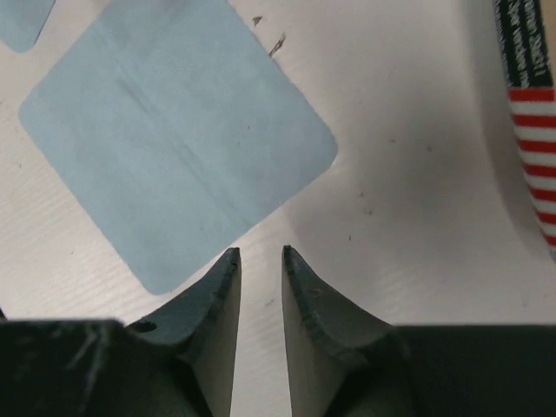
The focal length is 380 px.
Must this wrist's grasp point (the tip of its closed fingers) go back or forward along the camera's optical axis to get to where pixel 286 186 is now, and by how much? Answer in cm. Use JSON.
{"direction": "forward", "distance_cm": 4.1}

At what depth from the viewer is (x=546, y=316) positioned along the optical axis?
0.575 ft

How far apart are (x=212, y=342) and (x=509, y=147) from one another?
160 mm

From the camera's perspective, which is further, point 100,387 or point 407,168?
point 407,168

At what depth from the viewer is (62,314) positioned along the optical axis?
0.229 metres

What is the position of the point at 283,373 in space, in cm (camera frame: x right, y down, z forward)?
(0.3, 9.1, 20.5)

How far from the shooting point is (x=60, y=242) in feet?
0.725

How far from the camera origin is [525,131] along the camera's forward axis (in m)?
0.123

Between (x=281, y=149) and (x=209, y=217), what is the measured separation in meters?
0.053

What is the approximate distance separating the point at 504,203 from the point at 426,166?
0.038 m

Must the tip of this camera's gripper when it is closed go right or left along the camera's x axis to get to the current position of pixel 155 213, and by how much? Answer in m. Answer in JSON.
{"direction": "left", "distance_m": 0.061}

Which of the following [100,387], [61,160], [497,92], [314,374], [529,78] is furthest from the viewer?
[61,160]

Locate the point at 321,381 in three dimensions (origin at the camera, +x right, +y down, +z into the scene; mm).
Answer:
(6, 25, 53)

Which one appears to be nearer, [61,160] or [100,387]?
[100,387]

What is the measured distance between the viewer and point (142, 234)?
0.209m

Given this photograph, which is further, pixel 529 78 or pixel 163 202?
pixel 163 202

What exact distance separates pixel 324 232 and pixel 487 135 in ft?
0.279

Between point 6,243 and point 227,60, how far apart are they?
0.180m

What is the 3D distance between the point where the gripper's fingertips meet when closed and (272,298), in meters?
0.059

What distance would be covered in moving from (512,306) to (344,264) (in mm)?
79

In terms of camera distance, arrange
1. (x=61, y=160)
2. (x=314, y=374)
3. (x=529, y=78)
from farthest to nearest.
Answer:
1. (x=61, y=160)
2. (x=529, y=78)
3. (x=314, y=374)

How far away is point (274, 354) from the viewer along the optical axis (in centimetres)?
20.5

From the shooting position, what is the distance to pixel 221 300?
90 millimetres

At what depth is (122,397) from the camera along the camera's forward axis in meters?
0.035

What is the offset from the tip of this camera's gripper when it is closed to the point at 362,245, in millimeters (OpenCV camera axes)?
(49, -1, 38)

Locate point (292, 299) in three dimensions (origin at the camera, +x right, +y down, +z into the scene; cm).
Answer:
(0.4, 2.4, 9.8)

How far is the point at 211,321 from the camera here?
7.6cm
